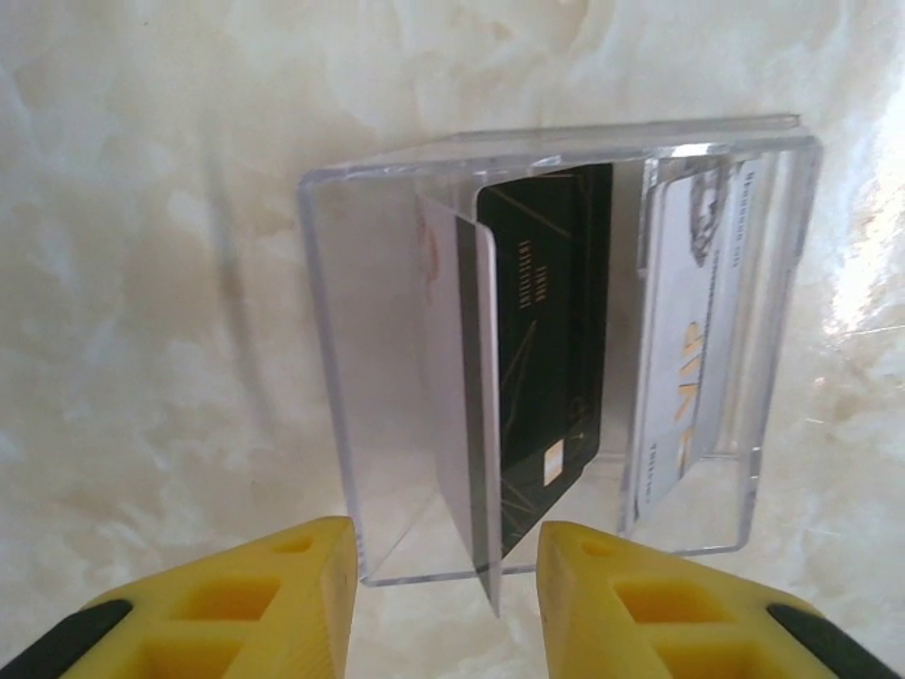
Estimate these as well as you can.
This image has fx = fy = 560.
Query: Suppose the cards at (555,326) is to be moved into the white printed card at (693,340)'s column of the photo. Is the needed shift toward the right?
Result: yes
Query: Where should a robot be, right or left of the white printed card at (693,340), to push it away from the side edge of the picture it's nearest?
Result: right
